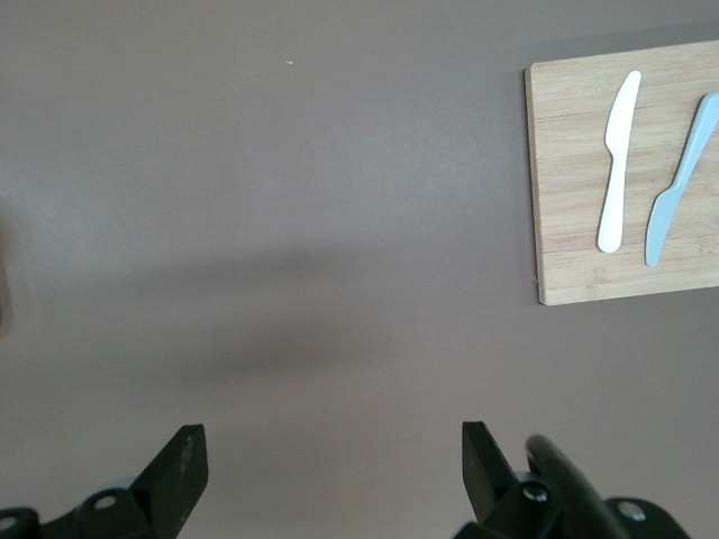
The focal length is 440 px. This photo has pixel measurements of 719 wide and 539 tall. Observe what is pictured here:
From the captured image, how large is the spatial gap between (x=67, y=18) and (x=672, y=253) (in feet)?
2.07

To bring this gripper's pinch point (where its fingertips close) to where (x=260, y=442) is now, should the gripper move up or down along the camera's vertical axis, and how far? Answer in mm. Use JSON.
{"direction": "down", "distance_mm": 128}

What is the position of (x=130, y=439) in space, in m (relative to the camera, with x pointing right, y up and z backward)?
(-0.253, -0.184, -0.471)

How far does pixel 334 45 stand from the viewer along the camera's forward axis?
414mm

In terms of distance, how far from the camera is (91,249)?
0.44 meters

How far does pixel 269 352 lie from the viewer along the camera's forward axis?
0.46 m

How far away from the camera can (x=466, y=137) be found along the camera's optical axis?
1.403 feet

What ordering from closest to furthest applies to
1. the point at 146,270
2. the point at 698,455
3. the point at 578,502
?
the point at 578,502
the point at 146,270
the point at 698,455

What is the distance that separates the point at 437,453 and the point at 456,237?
0.24 metres

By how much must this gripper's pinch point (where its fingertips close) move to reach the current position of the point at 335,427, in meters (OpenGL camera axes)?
(-0.018, -0.109, -0.307)

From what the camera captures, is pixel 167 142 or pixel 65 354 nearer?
pixel 167 142

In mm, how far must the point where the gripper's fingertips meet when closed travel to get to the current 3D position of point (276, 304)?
298

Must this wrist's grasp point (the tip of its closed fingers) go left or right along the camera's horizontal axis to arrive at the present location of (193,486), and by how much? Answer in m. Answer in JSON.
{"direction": "left", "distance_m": 0.043}

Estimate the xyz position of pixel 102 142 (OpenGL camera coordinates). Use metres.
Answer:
(-0.256, 0.128, -0.426)

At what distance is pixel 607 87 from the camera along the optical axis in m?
0.41

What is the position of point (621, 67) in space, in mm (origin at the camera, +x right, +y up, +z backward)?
(245, 192, -406)

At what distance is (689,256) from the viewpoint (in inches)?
17.07

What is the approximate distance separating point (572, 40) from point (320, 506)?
1.807 feet

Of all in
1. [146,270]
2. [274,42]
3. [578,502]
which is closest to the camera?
[578,502]

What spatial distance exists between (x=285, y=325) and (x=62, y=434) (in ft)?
0.91

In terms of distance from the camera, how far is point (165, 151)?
0.43m

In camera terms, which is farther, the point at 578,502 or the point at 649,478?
the point at 649,478

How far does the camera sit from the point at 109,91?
419mm

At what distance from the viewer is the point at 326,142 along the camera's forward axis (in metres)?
0.43

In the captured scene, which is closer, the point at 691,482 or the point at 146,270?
the point at 146,270

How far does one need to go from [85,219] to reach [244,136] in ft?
0.60

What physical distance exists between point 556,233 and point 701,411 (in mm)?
266
